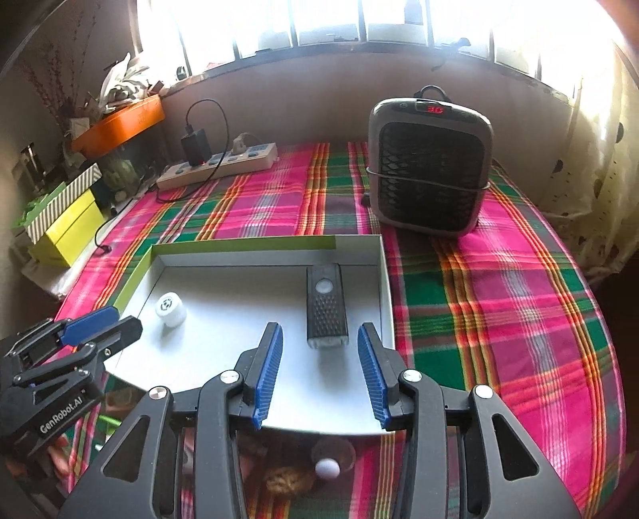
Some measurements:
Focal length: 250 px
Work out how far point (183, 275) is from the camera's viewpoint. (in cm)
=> Approximately 23.7cm.
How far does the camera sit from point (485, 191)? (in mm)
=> 179mm from the camera.
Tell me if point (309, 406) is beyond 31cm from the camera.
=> Nope.
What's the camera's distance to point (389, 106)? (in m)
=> Estimated at 0.171m.
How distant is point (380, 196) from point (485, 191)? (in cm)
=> 10.4cm
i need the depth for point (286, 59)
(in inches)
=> I'd estimate 14.5in.
